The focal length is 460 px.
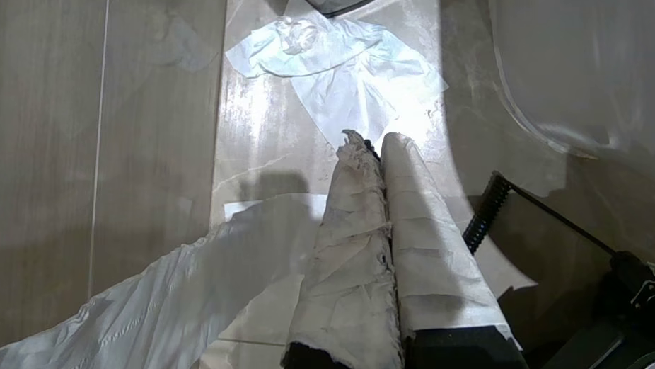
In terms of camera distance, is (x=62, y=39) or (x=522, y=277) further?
(x=522, y=277)

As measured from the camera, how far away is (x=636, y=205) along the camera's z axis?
1.817 feet

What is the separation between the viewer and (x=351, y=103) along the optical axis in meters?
0.55

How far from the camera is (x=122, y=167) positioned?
34.0 centimetres

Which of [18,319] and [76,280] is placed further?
[76,280]

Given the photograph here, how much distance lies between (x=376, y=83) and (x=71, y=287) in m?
0.38

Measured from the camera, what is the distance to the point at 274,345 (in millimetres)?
582

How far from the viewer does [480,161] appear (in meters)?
0.55

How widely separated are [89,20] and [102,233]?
0.14 m

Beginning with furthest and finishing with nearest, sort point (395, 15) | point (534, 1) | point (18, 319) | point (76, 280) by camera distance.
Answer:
1. point (395, 15)
2. point (534, 1)
3. point (76, 280)
4. point (18, 319)

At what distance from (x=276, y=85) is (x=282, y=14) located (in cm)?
8.2

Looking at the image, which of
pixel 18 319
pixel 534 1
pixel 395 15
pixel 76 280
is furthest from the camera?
pixel 395 15

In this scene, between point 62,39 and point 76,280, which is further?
point 76,280

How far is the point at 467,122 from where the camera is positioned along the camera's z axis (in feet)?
1.80

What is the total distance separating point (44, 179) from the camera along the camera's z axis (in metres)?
0.25

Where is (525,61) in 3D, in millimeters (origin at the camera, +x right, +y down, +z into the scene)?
(215, -134, 495)

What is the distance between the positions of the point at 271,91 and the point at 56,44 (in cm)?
31.7

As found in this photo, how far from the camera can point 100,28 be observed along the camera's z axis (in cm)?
28.8

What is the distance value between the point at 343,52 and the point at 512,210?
0.28m

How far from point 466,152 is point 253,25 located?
296 mm

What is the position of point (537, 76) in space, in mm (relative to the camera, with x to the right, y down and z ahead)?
(224, -115, 486)

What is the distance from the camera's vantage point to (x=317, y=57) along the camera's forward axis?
544mm

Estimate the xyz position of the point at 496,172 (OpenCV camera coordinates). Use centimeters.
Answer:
(20.4, -1.4, 55.1)
